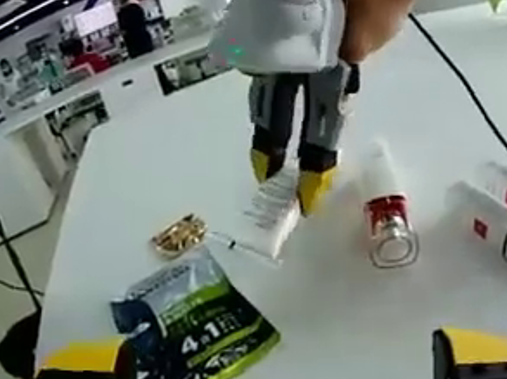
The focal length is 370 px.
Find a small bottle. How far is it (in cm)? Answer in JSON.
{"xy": [391, 236], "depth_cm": 27.7}
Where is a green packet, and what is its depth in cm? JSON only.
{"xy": [196, 331], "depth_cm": 26.9}
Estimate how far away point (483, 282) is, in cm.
23.4
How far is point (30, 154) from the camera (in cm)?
235.4
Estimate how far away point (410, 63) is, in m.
0.756
